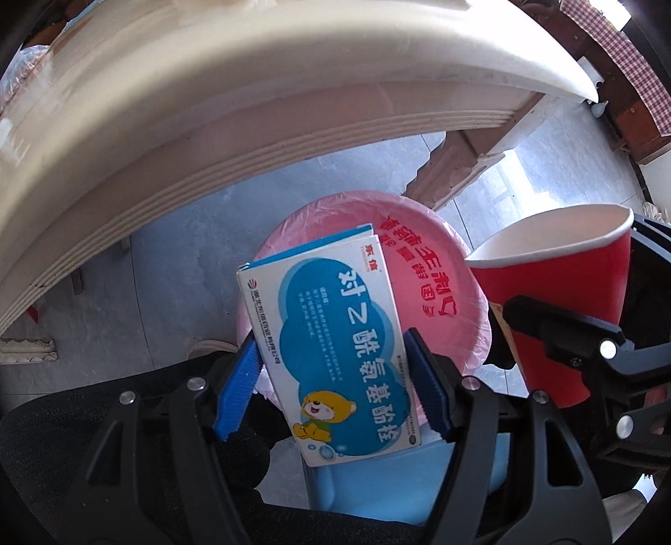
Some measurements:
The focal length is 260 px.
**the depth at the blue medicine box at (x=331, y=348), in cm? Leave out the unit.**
10.0

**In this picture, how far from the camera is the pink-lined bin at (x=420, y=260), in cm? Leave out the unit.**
33.5

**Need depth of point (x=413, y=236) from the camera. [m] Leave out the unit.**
0.305

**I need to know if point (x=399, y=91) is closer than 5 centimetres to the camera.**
No

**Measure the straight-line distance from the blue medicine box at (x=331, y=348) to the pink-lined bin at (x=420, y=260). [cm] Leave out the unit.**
26.6

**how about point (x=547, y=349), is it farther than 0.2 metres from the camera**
No

